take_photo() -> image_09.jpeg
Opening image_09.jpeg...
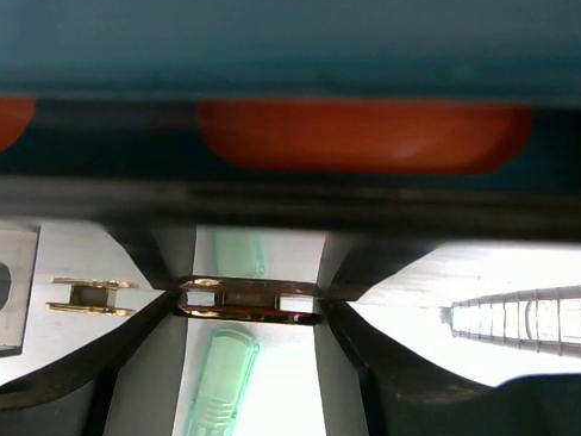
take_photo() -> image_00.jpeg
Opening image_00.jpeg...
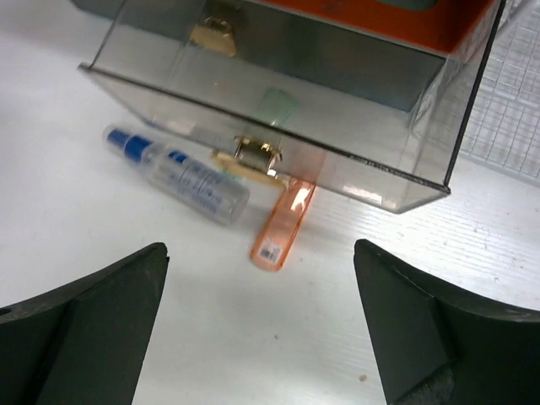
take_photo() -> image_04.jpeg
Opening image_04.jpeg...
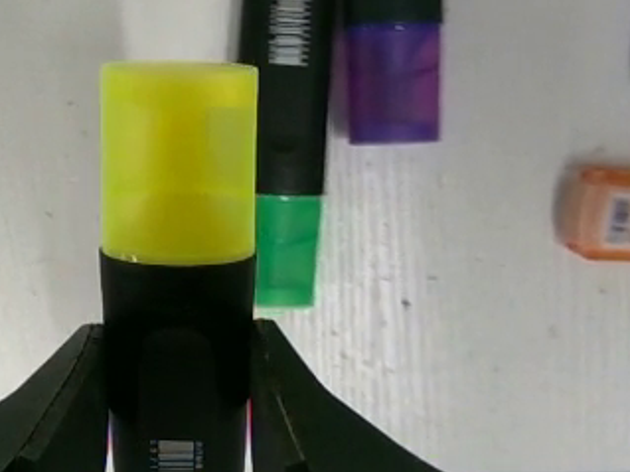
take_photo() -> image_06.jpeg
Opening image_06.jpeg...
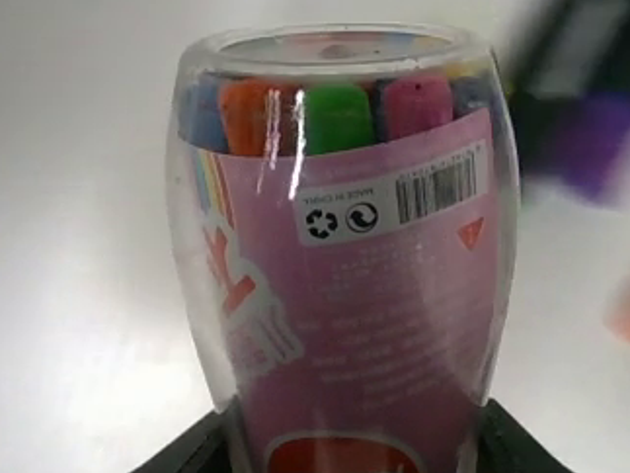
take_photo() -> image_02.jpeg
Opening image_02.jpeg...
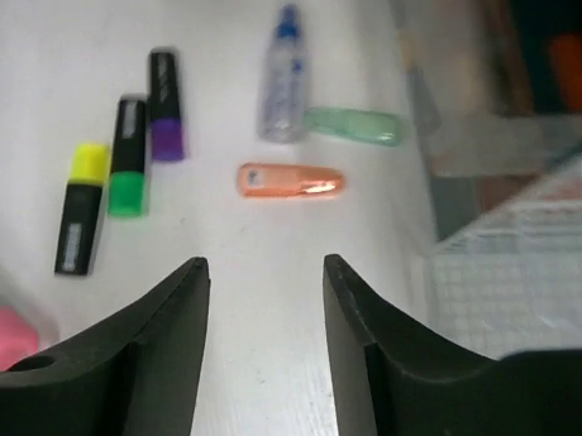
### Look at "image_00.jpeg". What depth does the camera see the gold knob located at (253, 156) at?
15.3 cm.

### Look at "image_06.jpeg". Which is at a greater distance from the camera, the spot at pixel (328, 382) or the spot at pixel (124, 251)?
Farther: the spot at pixel (124, 251)

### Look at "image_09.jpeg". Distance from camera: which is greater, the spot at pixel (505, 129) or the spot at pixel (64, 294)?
That would be the spot at pixel (64, 294).

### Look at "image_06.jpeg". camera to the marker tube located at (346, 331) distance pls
That's 10.4 cm.

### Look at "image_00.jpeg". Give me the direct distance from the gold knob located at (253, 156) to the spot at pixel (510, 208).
About 22.4 cm apart.

